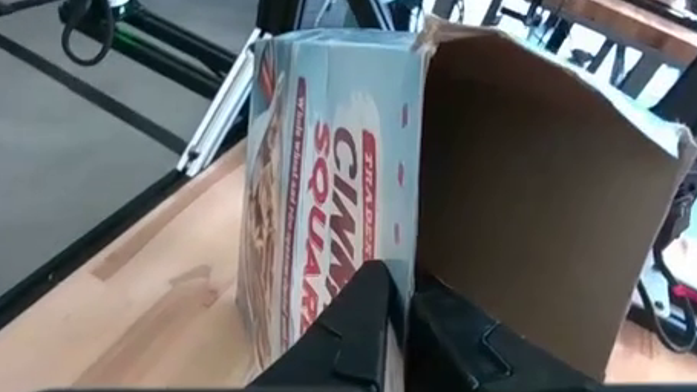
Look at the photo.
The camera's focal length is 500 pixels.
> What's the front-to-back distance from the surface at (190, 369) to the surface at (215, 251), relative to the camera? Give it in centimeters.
7.5
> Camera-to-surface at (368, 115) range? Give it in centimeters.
10.6
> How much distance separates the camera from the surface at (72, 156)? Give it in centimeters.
155.2
